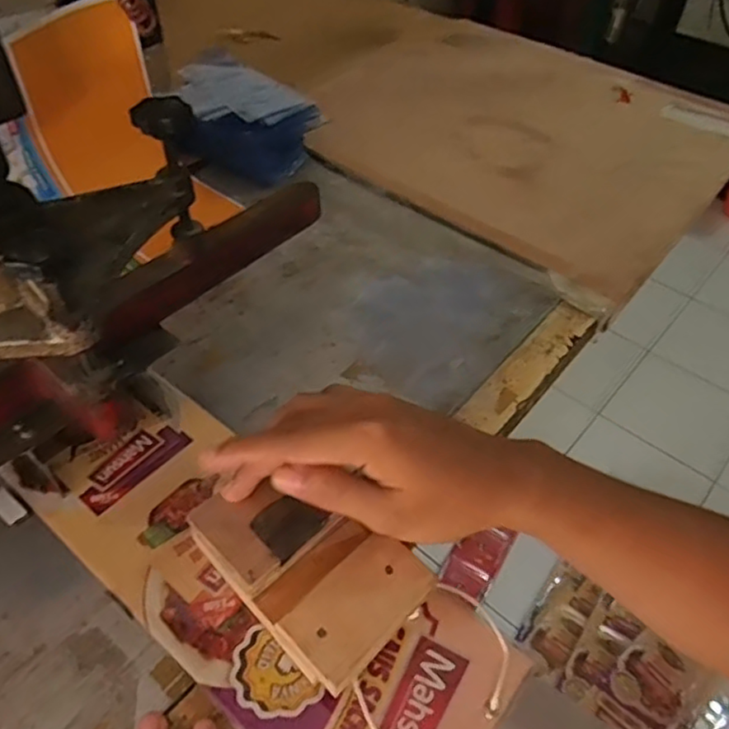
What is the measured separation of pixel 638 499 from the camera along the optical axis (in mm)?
381

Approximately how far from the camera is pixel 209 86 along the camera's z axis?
0.70 meters

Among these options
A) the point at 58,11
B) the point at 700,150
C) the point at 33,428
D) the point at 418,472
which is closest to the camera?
the point at 418,472

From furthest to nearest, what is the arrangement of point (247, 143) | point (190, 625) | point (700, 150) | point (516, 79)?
point (516, 79) > point (700, 150) > point (247, 143) > point (190, 625)

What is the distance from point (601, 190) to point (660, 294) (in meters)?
1.48

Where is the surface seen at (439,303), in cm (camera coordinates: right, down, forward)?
(6.3, -5.1, 53.7)

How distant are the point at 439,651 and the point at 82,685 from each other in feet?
0.63

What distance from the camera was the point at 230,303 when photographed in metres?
0.55

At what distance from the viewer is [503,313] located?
1.760 ft

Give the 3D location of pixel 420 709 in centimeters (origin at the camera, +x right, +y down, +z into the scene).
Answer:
(2.9, 18.0, 33.0)

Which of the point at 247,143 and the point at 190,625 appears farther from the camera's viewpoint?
the point at 247,143

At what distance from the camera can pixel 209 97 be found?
2.223 ft

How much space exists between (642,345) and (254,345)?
63.58 inches

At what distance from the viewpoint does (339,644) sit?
317mm

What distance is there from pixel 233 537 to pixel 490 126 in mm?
600

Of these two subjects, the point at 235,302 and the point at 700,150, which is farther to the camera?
the point at 700,150

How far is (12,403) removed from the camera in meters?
0.39

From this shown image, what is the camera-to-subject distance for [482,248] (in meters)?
0.60

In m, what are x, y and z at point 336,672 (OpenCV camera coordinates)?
(-0.014, 0.149, 0.307)

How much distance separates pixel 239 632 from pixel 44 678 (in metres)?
0.10

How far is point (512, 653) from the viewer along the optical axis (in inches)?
13.79

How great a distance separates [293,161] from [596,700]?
1000 mm

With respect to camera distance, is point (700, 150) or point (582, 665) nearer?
point (700, 150)
